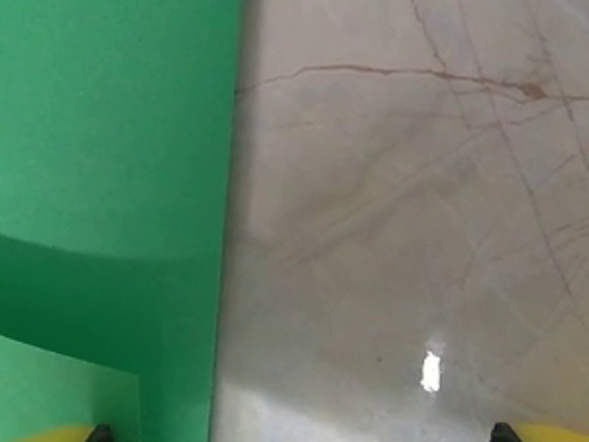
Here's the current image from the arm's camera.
Q1. how far away is pixel (507, 219) from the camera in this shot
A1. 3.4 in.

Q2. Let me check the distance from pixel (366, 352) to pixel (436, 91).
A2. 1.4 in.

Q3. is pixel (436, 91) further away than 6 in from cam
Yes or no?
A3. No.

Q4. Could you estimate how far pixel (65, 26) is from the camera?
A4. 3.7 in.

Q5. How far does the camera sit from pixel (546, 429)?
A5. 3.4 in.

Q6. What's the z-distance of pixel (421, 128) from the camera?
A6. 3.4 in.

